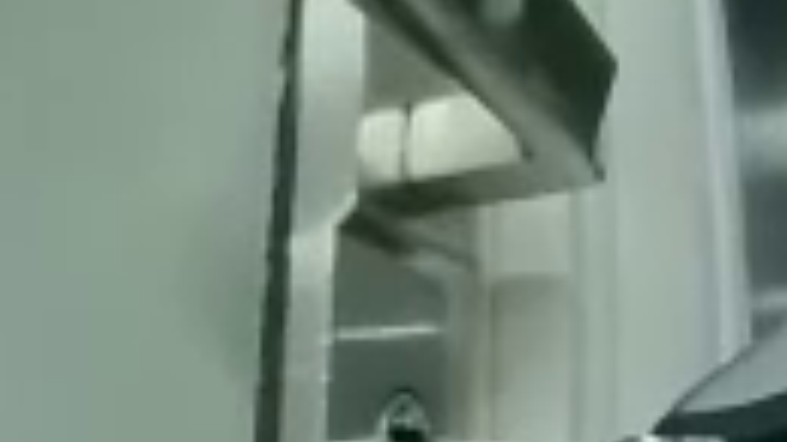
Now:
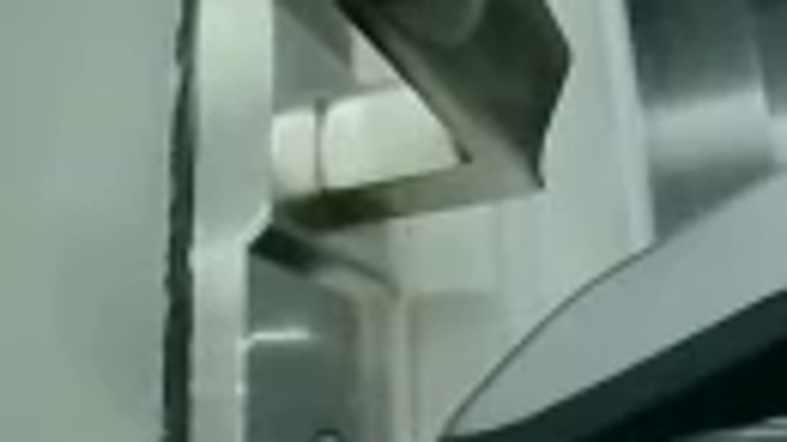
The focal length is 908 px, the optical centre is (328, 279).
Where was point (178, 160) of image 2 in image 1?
[281, 152]
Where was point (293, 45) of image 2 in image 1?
[384, 51]
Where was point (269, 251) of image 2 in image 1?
[357, 232]
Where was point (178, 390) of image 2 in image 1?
[273, 354]
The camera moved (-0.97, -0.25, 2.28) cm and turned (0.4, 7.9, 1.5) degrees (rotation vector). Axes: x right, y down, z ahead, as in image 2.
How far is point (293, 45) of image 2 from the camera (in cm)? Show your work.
In image 1: (384, 51)
Lens distortion: small
Corrected for the turn = (384, 51) rotated by (-0.4, -7.9, -1.5) degrees = (253, 58)
Disparity in x = 253 - 293 = -40 px
Pixels from centre = 253 - 328 = -75 px
Depth = (focal length * move right - pixels from centre * move ahead) / disparity = (908 * (-0.97) - (-75) * 2.28) / (-40) = (-880.76 - (-171)) / (-40) = -709.76 / (-40) = 17.7 cm
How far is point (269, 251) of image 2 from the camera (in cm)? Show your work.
In image 1: (357, 232)
Lens distortion: small
Corrected for the turn = (357, 232) rotated by (-0.4, -7.9, -1.5) degrees = (230, 239)
Disparity in x = 230 - 269 = -39 px
Pixels from centre = 230 - 328 = -98 px
Depth = (focal length * move right - pixels from centre * move ahead) / disparity = (908 * (-0.97) - (-98) * 2.28) / (-39) = (-880.76 - (-223.44)) / (-39) = -657.32 / (-39) = 16.9 cm
